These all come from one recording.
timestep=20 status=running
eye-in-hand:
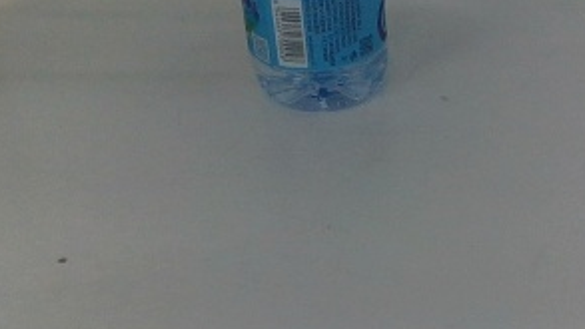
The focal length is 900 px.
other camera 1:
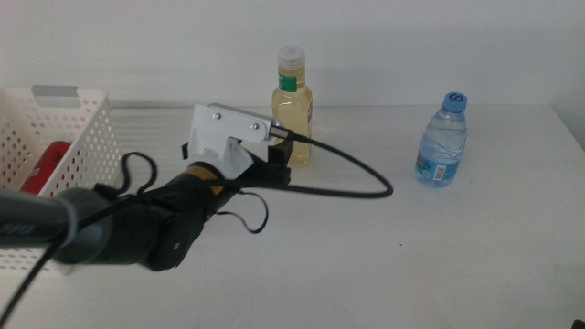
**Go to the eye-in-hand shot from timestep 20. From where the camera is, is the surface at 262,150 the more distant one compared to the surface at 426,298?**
yes

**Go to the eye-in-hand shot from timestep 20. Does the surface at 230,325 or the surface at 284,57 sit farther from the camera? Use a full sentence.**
As for the surface at 230,325 and the surface at 284,57, the farther away is the surface at 284,57.

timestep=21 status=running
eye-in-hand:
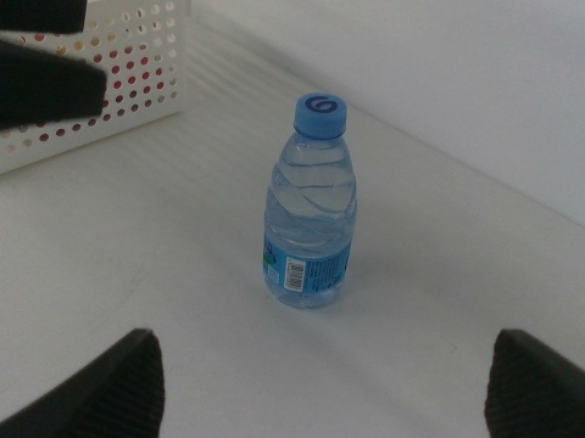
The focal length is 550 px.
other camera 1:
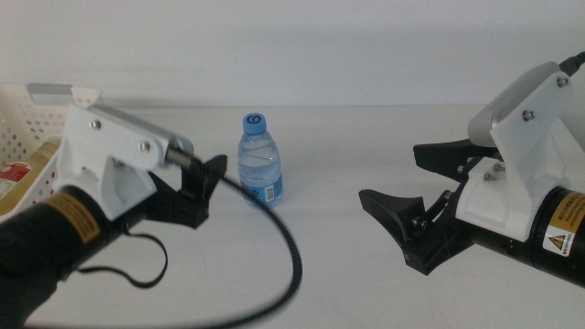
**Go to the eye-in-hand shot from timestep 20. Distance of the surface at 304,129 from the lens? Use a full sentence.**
The z-distance from the camera to the surface at 304,129 is 41.1 cm.

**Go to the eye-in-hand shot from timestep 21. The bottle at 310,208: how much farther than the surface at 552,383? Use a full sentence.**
With the surface at 552,383 set to zero depth, the bottle at 310,208 sits at 26.6 cm.

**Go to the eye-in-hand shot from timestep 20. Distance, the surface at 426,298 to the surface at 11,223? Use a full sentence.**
The estimated distance from the surface at 11,223 to the surface at 426,298 is 17.2 cm.

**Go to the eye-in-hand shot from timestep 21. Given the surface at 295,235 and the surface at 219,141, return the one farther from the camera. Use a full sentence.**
When the surface at 295,235 and the surface at 219,141 are compared by camera distance, the farther is the surface at 219,141.

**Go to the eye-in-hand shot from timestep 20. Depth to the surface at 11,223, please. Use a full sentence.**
The range from the camera to the surface at 11,223 is 37.3 cm.

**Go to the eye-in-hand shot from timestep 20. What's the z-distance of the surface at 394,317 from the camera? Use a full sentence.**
The camera depth at the surface at 394,317 is 30.6 cm.

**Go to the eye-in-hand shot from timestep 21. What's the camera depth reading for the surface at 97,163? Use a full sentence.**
The surface at 97,163 lies at roughly 53.4 cm from the camera.

